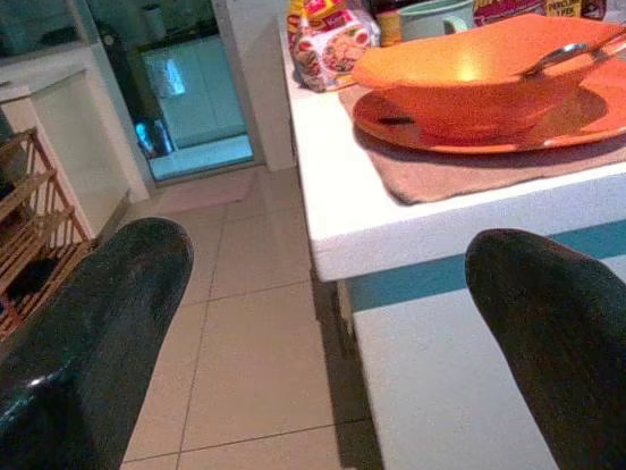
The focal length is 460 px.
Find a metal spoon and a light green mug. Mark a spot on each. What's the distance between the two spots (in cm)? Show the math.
Metal spoon: pixel (574, 49), depth ≈ 25.8 cm
Light green mug: pixel (437, 15), depth ≈ 46.9 cm
Gap across the image ≈ 10.3 cm
Depth gap = 46.9 - 25.8 = 21.1 cm
Total distance = √(gap across the image² + depth gap²) = √(10.3² + 21.1²) = 23.5 cm
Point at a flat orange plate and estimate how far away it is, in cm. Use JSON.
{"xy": [597, 111], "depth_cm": 32.6}
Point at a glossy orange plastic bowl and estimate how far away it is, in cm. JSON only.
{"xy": [471, 68], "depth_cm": 40.5}
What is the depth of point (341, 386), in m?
1.043
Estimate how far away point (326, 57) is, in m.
0.560
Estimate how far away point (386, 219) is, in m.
0.275
